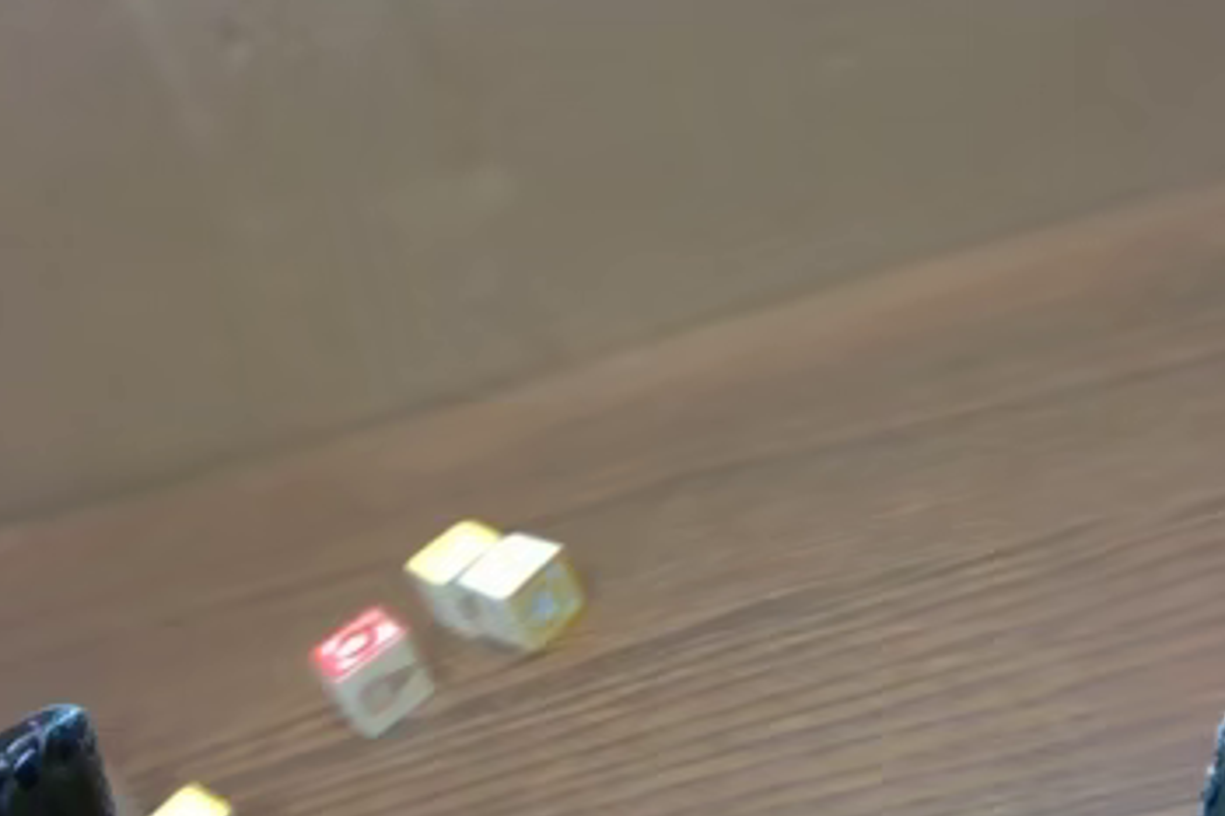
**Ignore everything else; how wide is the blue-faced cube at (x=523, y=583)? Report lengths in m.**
about 0.04 meters

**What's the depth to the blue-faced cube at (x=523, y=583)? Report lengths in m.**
about 0.42 meters

